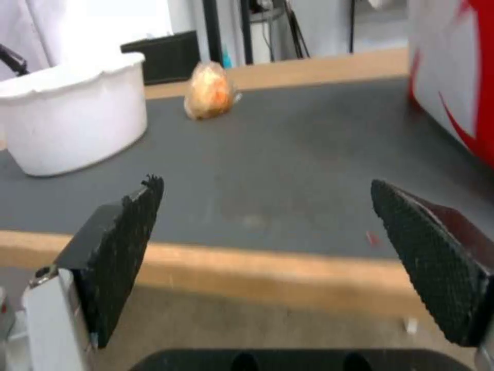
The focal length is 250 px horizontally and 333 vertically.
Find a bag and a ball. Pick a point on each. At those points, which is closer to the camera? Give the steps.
Bag: at (453, 77), depth ≈ 21.8 cm
Ball: at (210, 98), depth ≈ 44.6 cm
Depths: 21.8 < 44.6
Closer to the camera: bag
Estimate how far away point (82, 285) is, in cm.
7.2
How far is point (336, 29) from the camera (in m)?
2.734
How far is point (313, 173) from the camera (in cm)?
29.2
